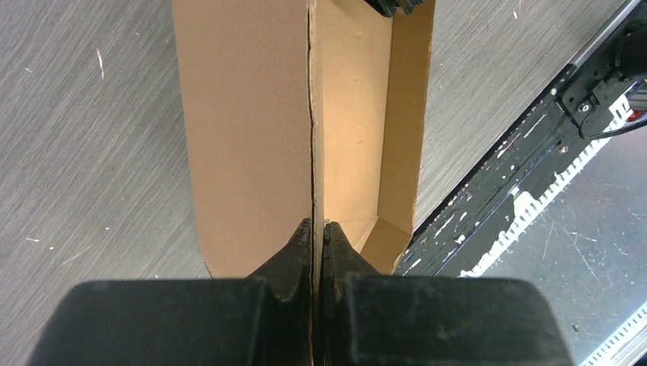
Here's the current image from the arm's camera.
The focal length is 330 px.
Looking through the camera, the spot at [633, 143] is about 456 millimetres away.
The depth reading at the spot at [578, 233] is 488 millimetres.
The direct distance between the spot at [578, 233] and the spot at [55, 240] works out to 670 millimetres.
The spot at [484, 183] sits 422 millimetres from the camera.
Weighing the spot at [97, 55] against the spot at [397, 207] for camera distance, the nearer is the spot at [97, 55].
